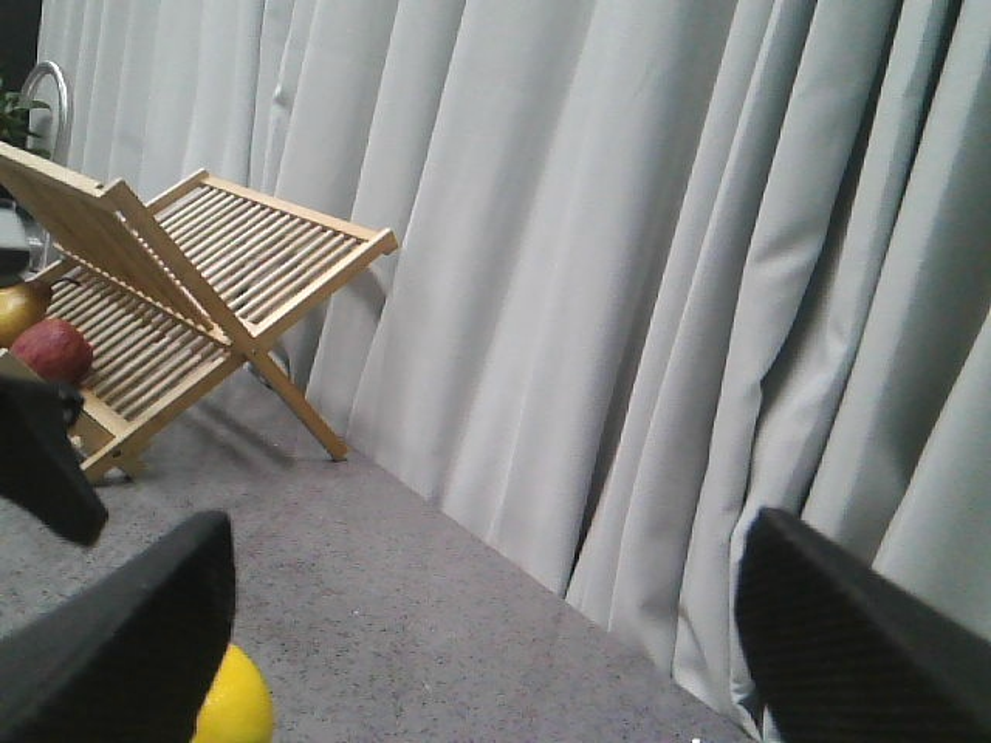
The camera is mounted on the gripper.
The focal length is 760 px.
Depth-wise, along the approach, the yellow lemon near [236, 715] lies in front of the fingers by 18 centimeters.
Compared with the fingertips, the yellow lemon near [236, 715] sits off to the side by 12 centimeters to the left.
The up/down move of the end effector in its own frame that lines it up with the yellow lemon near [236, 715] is 21 centimeters down.
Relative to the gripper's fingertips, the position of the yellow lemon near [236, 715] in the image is lower.
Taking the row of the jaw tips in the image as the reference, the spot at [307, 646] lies below it.
